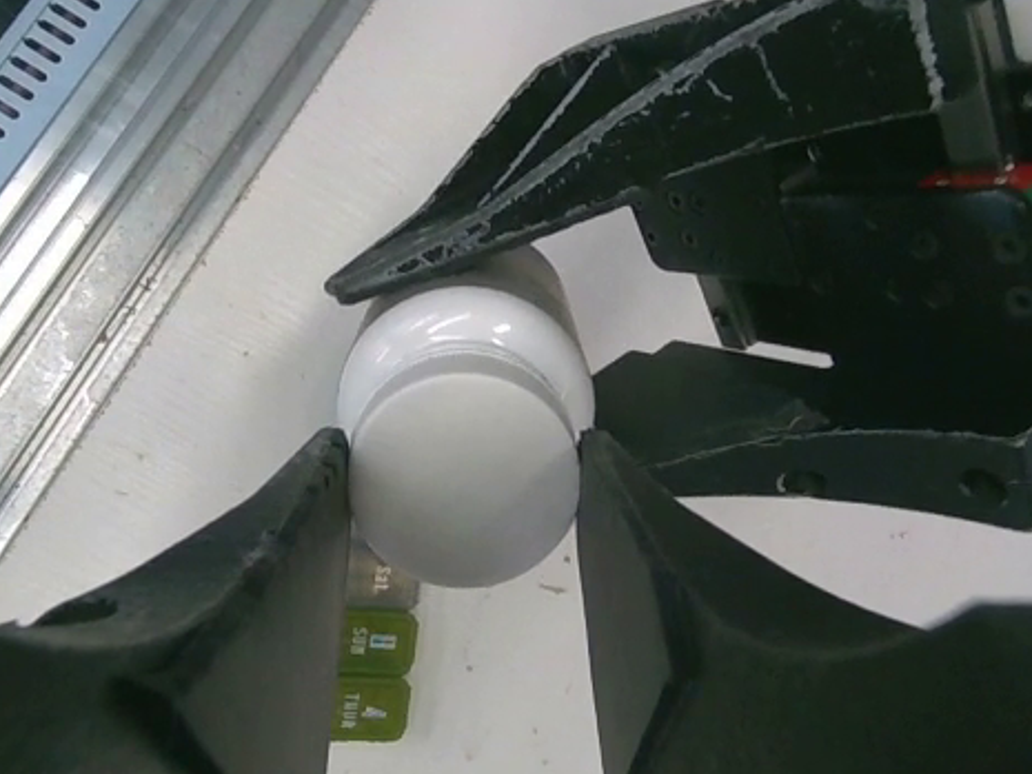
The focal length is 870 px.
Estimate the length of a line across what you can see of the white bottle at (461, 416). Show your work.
Actual size ~ 5.3 cm
Edges: (421, 290), (513, 575)
Size in pixels = sqrt((513 - 421)**2 + (575 - 290)**2) = 299 px
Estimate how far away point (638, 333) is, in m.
0.46
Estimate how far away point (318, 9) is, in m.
0.43
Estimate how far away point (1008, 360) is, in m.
0.15
